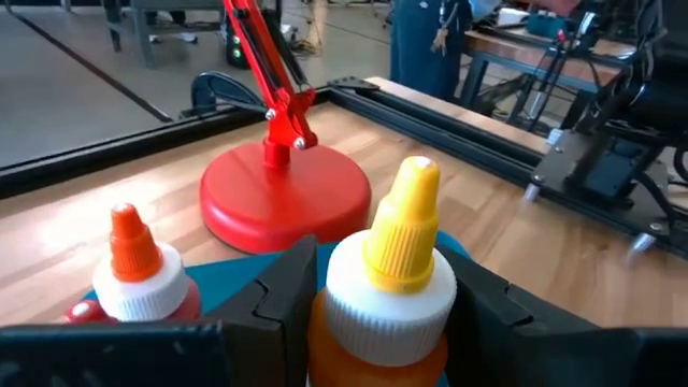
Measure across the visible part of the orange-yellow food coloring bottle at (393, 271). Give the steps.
True size: about 2.8 cm
Endpoints: (327, 271), (453, 271)
Apparent size = 453 - 327 = 126 px
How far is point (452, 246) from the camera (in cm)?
19.8
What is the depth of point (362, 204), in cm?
29.0
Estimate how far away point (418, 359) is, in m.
0.073
